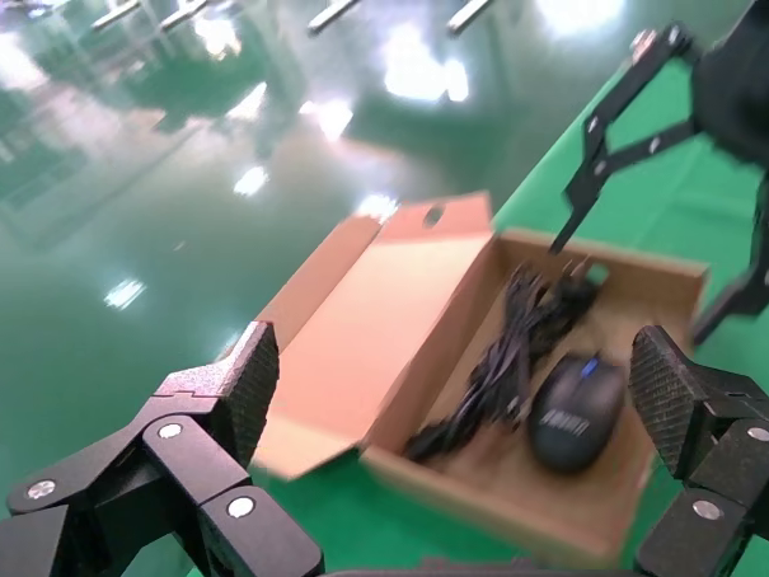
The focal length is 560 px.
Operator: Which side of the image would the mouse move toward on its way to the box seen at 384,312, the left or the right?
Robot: Left
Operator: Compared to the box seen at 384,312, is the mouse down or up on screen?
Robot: Down
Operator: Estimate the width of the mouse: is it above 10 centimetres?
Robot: No
